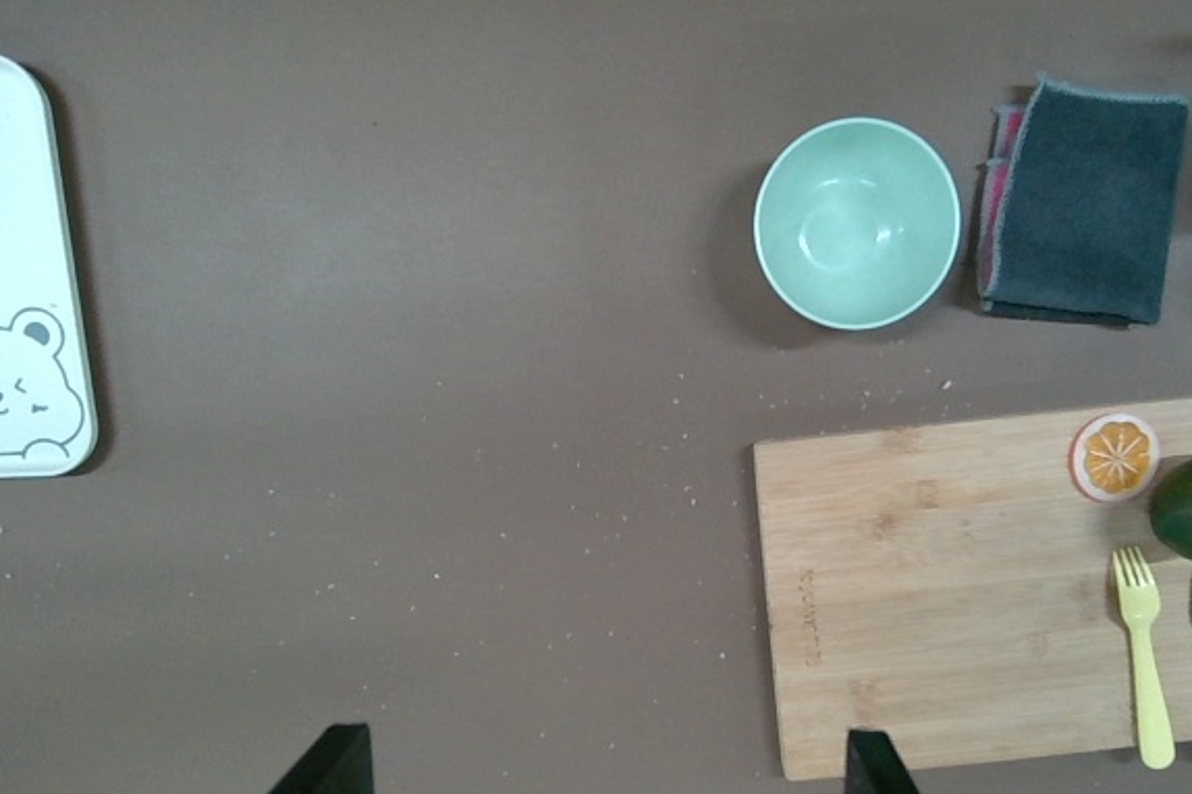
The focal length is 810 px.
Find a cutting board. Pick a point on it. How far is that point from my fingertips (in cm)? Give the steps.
Where the fingertips would meet: at (616, 749), depth: about 16.4 cm
Cutting board: at (943, 597), depth: about 53.5 cm
Forward = object depth - fingertip depth = 53.5 - 16.4 = 37.1 cm
Right of the fingertips: about 19.4 cm
Down from the fingertips: about 3.4 cm
Distance = sqrt(forward^2 + right^2 + down^2) = sqrt(37.1^2 + 19.4^2 + 3.4^2) = 42.0 cm
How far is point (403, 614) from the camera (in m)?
0.56
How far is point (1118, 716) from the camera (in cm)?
54.6
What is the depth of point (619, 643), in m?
0.56
